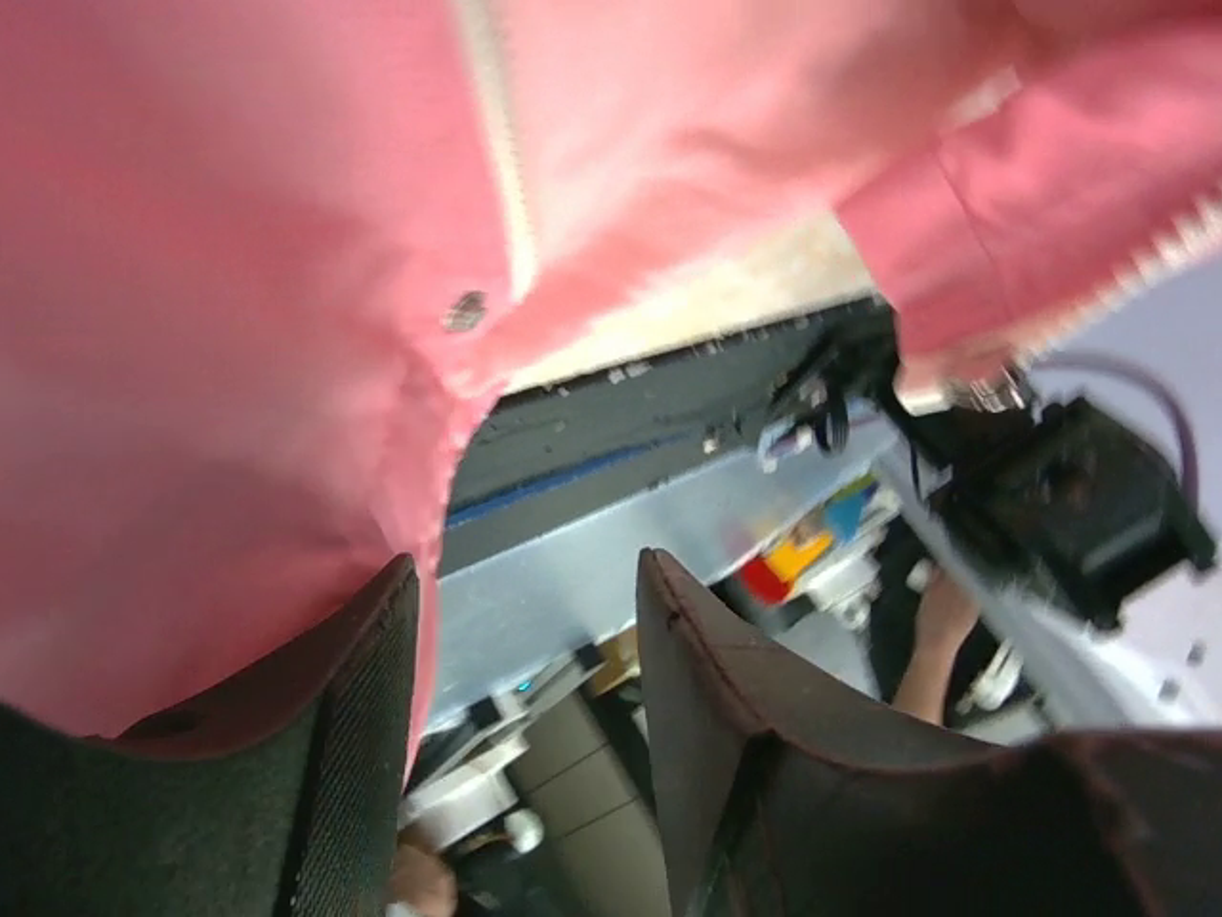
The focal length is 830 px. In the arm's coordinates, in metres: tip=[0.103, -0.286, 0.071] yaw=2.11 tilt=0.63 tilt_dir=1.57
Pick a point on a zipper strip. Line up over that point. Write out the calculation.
Zipper strip: pixel (503, 134)
Going straight down, the gripper lands at: (418, 388)
Error right in the picture ≈ 0.029 m
Error up in the picture ≈ 0.039 m
Picture right, in the arm's axes = (cos(yaw), sin(yaw)) = (cos(2.11), sin(2.11)) = (-0.513, 0.858)
Picture up, in the arm's axes = (-sin(yaw), cos(yaw)) = (-0.858, -0.513)
Move = error right × picture right + error up × picture up = 0.029 × (-0.513, 0.858) + 0.039 × (-0.858, -0.513) = (-0.048, 0.005) m
Target = tip + move = (0.103, -0.286) + (-0.048, 0.005) = (0.055, -0.281) m
Distance to move = √((-0.048)² + 0.005²) = 0.048 m
Lined up to begin with (within 0.02 m)? 0.048 ≥ 0.02, so no
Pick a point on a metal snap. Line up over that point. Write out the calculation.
Metal snap: pixel (470, 308)
Going straight down, the gripper lands at: (418, 388)
Error right in the picture ≈ 0.018 m
Error up in the picture ≈ 0.000 m
Picture right, in the arm's axes = (cos(yaw), sin(yaw)) = (cos(2.11), sin(2.11)) = (-0.513, 0.858)
Picture up, in the arm's axes = (-sin(yaw), cos(yaw)) = (-0.858, -0.513)
Move = error right × picture right + error up × picture up = 0.018 × (-0.513, 0.858) + 0.000 × (-0.858, -0.513) = (-0.009, 0.015) m
Target = tip + move = (0.103, -0.286) + (-0.009, 0.015) = (0.094, -0.271) m
Distance to move = √((-0.009)² + 0.015²) = 0.017 m
Lined up to begin with (within 0.02 m)? 0.017 < 0.02, so yes
